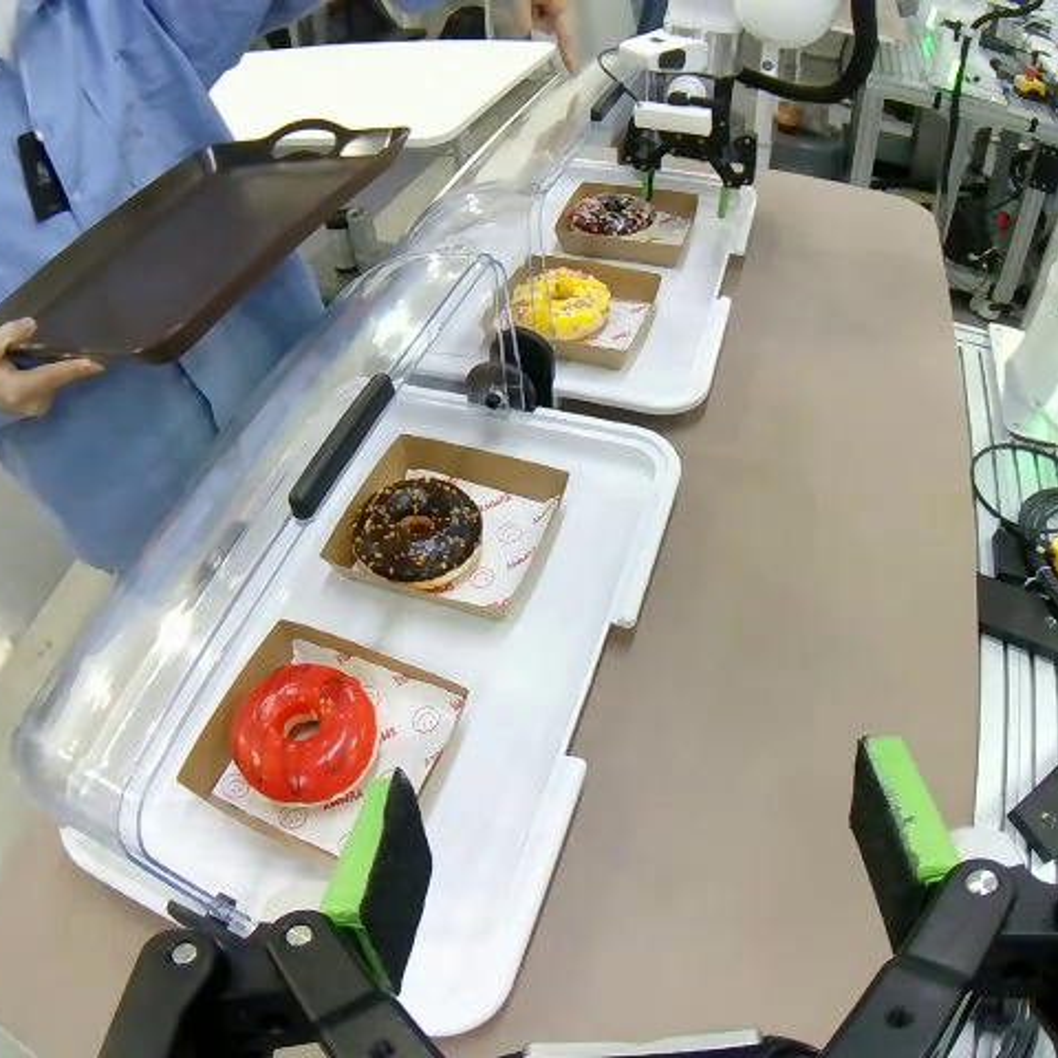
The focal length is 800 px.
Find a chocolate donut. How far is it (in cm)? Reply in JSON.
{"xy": [417, 538], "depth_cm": 54.0}
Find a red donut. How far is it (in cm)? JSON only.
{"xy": [305, 726], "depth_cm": 45.6}
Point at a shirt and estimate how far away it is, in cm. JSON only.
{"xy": [109, 78], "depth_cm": 47.7}
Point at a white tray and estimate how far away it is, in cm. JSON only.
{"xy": [501, 794], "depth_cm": 45.2}
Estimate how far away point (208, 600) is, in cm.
32.2
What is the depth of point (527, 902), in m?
0.40
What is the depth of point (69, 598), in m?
1.51
